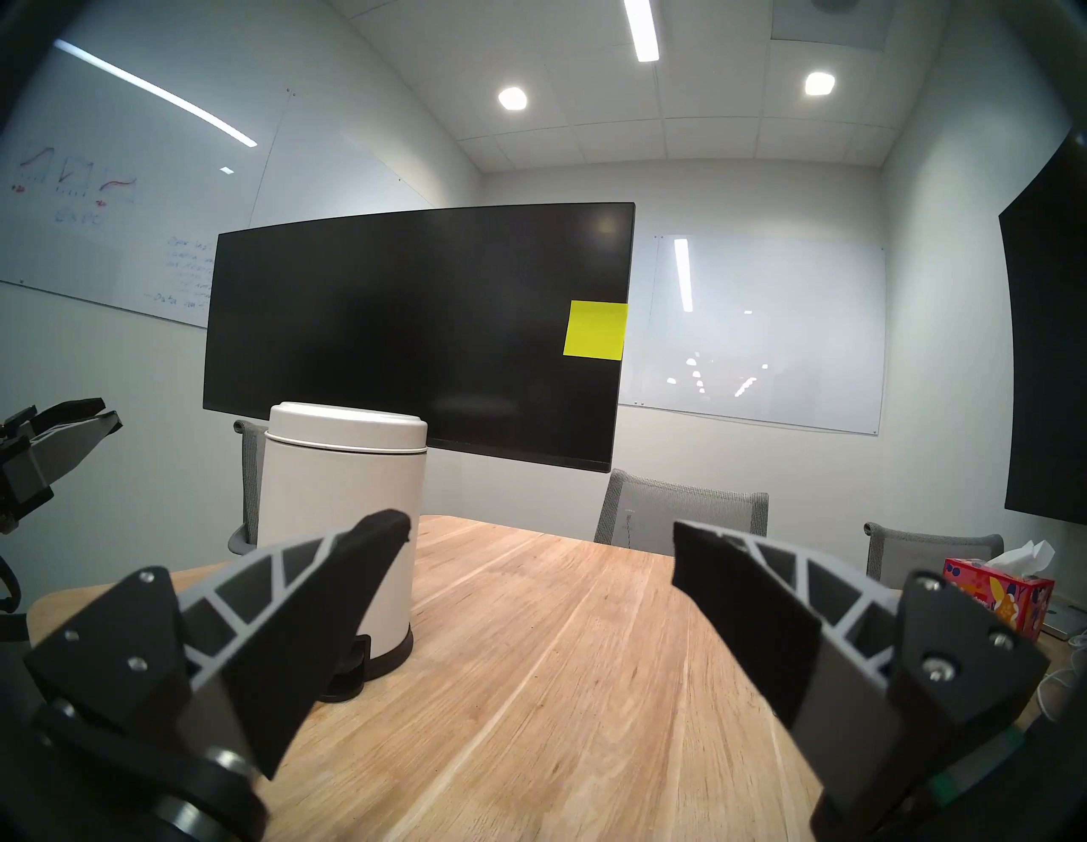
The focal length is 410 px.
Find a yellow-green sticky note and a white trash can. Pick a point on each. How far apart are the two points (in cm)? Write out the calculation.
Yellow-green sticky note: at (593, 328), depth ≈ 53.7 cm
White trash can: at (340, 484), depth ≈ 37.2 cm
Difference in the image plane ≈ 31.2 cm
Depth difference = 53.7 − 37.2 = 16.5 cm
Distance = √(difference in the image plane² + depth difference²) = √(31.2² + 16.5²) = 35.3 cm
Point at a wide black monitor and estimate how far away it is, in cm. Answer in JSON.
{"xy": [412, 328], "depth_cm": 61.4}
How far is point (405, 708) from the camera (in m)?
0.351
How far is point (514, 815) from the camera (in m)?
0.246
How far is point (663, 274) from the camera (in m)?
2.842
